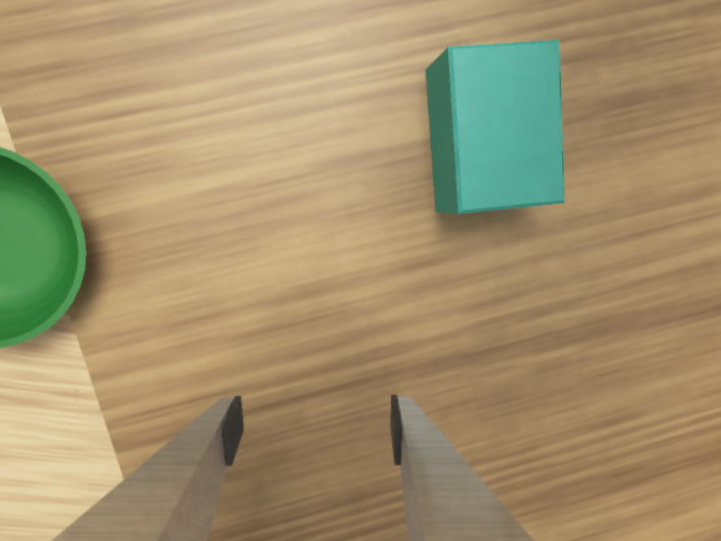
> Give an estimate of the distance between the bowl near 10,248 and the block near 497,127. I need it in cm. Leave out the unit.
22.2
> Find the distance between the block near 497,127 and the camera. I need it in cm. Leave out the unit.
20.8
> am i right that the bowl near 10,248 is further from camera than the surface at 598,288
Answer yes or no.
no
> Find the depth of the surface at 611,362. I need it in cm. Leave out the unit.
27.3
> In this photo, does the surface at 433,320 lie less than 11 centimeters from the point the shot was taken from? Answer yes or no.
no
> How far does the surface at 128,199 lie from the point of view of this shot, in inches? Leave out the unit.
9.0
